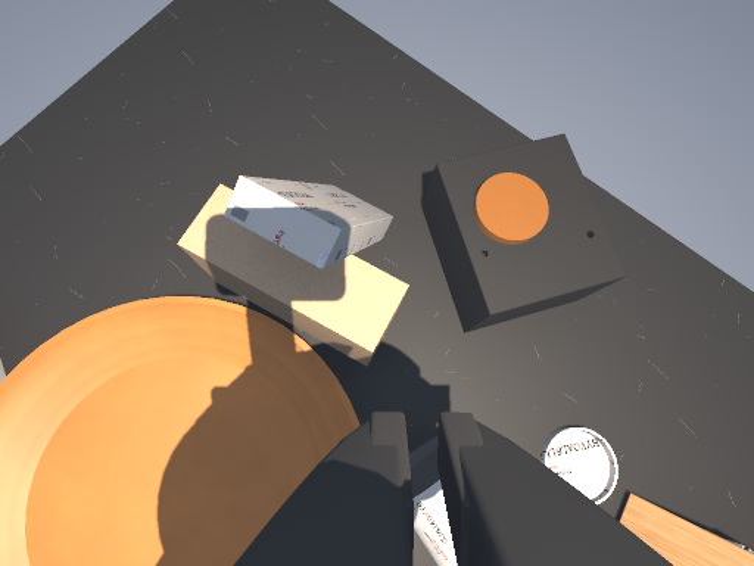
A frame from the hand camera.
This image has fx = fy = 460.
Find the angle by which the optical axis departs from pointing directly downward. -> Around 16°
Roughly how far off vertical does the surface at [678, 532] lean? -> Around 53°
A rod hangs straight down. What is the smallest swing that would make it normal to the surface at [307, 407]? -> Around 25°
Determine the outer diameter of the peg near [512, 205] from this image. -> Around 5cm
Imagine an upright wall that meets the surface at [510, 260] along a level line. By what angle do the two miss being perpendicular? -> Around 0°
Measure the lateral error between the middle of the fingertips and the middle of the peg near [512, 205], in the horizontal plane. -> Around 16cm
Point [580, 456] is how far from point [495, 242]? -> Around 17cm
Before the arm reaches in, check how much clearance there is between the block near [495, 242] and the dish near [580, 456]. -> Around 9cm
